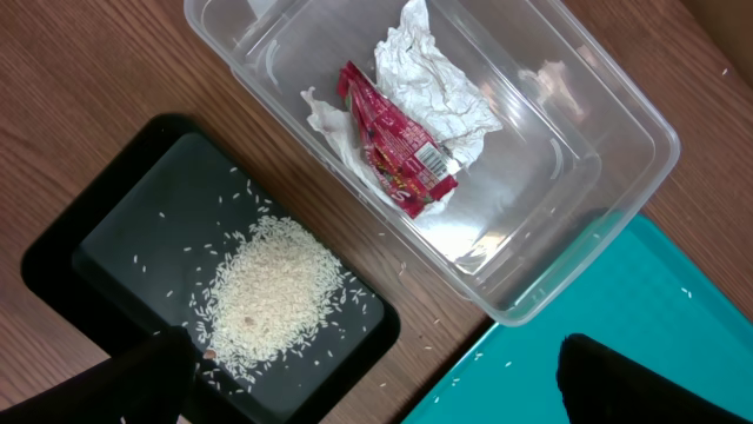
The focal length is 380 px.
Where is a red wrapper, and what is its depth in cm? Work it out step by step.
Pixel: (406, 158)
Opposite edges: (339, 83), (439, 199)
Apparent size = sqrt((439 - 339)**2 + (199 - 83)**2) = 153 px
Real size ~ 12.9 cm
Distance = focal length * real size / apparent size = 380 * 12.9 / 153 = 32.0 cm
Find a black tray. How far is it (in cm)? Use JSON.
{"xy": [147, 212], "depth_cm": 34.0}
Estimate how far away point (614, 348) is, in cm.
38.1
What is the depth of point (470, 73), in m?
0.354
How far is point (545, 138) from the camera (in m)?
0.363
